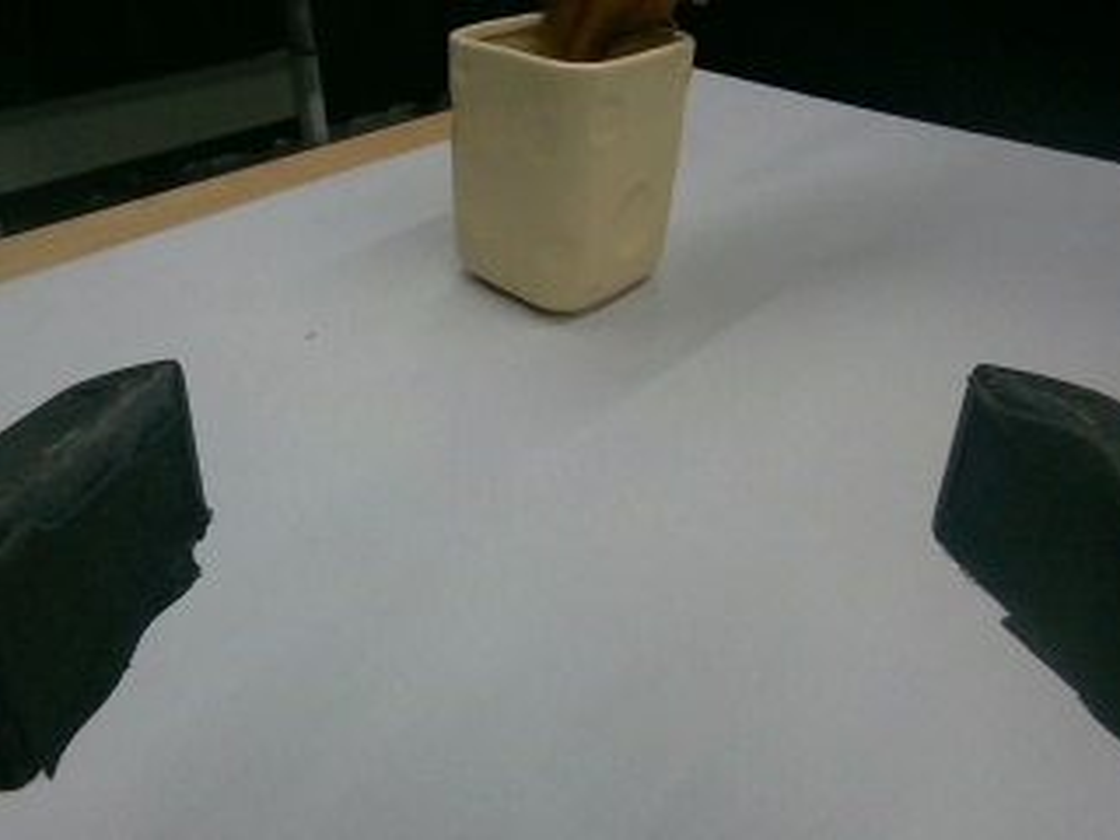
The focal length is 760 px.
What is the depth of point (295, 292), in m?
0.37
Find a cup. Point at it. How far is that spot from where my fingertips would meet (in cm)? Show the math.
Where the fingertips would meet: at (582, 433), depth ~ 11.2 cm
Cup: at (568, 159), depth ~ 29.7 cm
Forward = object depth - fingertip depth = 29.7 - 11.2 = 18.5 cm
Right of the fingertips ~ 1.1 cm
Down from the fingertips ~ -10.4 cm
Straight-line distance = sqrt(forward**2 + right**2 + down**2) = sqrt(18.5**2 + 1.1**2 + (-10.4)**2) = 21.3 cm
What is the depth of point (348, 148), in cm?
57.9
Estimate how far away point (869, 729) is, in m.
0.20
